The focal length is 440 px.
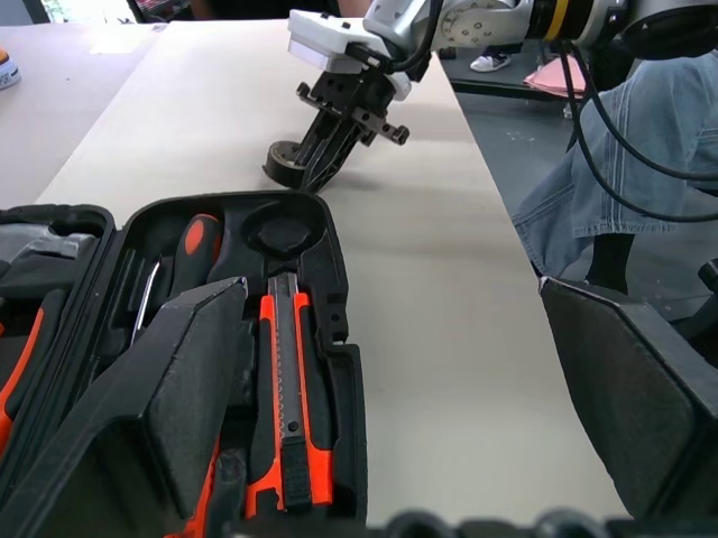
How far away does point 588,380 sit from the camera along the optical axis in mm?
82

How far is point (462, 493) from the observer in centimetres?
20.1

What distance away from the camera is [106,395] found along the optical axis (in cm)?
6.1

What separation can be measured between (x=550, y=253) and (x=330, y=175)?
822 millimetres

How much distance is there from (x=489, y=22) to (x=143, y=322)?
30.9 cm

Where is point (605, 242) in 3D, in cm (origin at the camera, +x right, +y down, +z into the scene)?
(50.9, -5.8, 90.7)

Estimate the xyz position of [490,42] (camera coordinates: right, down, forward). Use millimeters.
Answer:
(99, -171, 328)

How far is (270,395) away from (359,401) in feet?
0.147

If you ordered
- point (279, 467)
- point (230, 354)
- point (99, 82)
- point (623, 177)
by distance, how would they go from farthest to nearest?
point (623, 177) → point (99, 82) → point (279, 467) → point (230, 354)

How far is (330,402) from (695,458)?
0.565 feet

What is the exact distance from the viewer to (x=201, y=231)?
0.297 m

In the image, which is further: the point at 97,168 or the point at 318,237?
the point at 97,168

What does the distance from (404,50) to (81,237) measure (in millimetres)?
250

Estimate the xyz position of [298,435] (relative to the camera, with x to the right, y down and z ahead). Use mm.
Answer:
(-27, 77, 205)

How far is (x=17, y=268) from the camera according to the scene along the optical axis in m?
0.271

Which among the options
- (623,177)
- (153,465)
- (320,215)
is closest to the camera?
(153,465)

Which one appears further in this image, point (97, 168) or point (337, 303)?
point (97, 168)

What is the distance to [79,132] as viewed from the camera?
1.366 feet

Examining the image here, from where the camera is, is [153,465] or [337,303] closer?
[153,465]

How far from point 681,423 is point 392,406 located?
0.587ft

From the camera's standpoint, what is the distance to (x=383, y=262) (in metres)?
0.303

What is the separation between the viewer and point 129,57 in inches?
21.71

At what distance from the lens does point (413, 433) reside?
221mm
